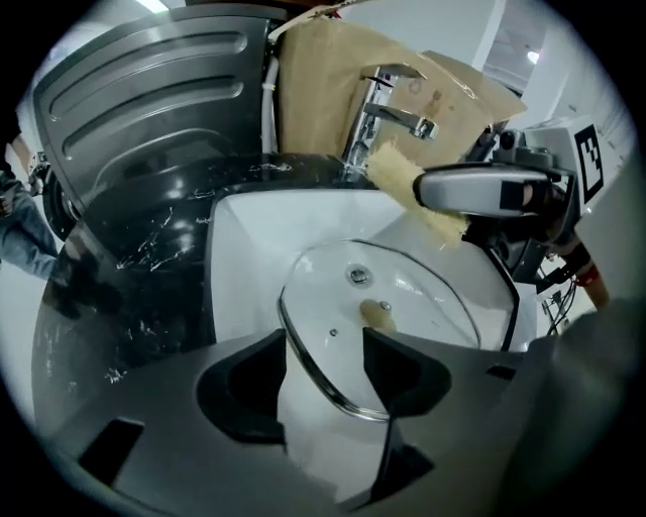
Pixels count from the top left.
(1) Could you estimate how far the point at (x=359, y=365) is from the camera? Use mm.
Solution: Around 165 mm.
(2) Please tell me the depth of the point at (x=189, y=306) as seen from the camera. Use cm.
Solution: Around 7.4 cm.
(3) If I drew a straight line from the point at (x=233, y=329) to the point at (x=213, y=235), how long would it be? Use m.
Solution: Around 0.083 m.
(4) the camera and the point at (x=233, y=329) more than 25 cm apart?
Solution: No.
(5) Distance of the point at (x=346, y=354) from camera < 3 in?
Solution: No.
